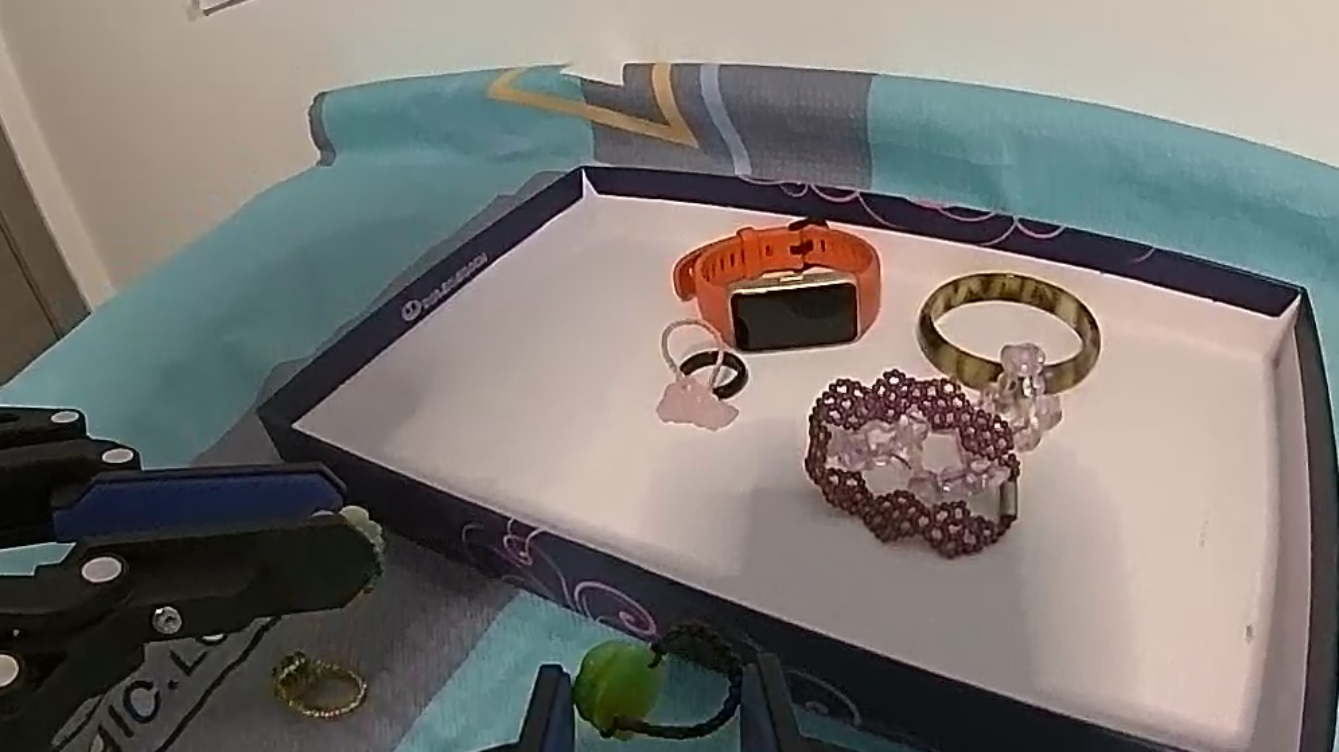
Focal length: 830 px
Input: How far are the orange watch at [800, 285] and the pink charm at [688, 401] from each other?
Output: Close to 2.0in.
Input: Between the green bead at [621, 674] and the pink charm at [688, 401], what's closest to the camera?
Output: It's the green bead.
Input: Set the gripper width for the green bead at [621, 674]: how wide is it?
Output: About 0.5in, judging by the image.
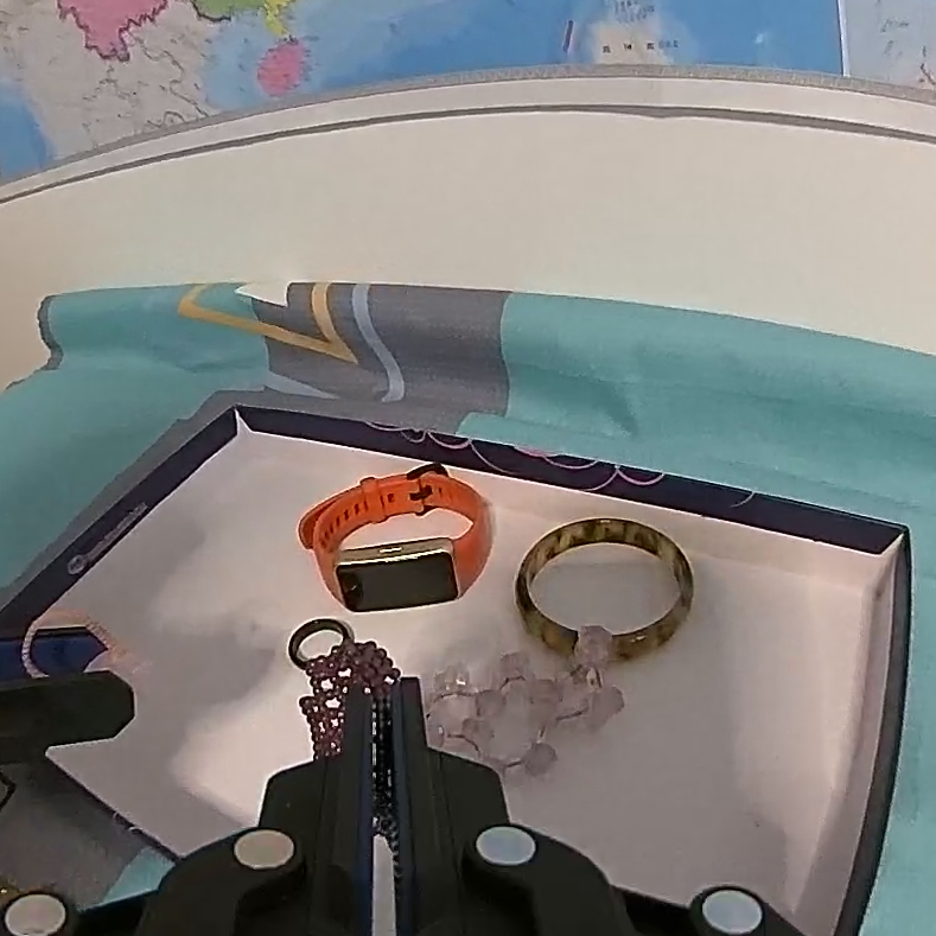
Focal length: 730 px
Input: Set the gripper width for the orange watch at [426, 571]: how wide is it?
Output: About 2.5in, judging by the image.
